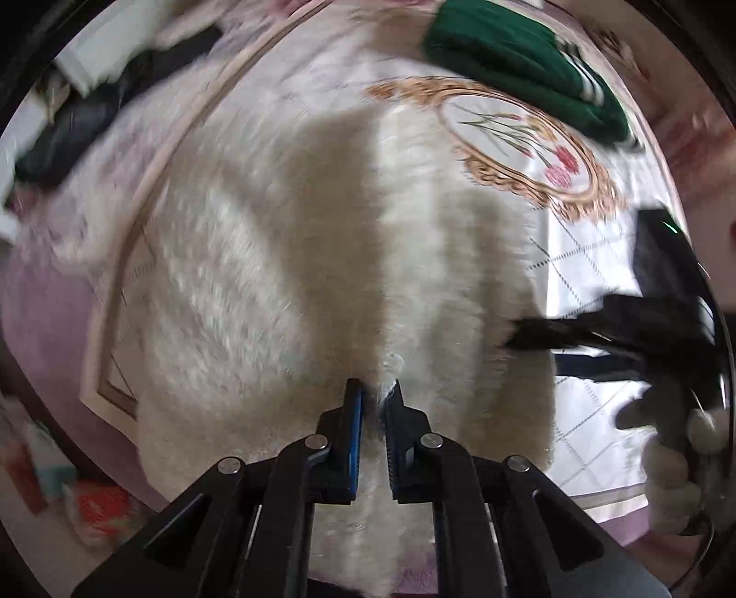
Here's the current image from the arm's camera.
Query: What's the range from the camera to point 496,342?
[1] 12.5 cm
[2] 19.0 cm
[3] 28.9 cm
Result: [2]
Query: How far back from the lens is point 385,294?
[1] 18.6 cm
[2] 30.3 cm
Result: [1]
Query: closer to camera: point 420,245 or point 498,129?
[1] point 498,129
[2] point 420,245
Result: [2]
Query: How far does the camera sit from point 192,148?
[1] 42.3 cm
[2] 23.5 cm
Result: [2]
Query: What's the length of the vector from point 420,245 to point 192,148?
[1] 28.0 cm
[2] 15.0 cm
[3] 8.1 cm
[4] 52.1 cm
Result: [1]
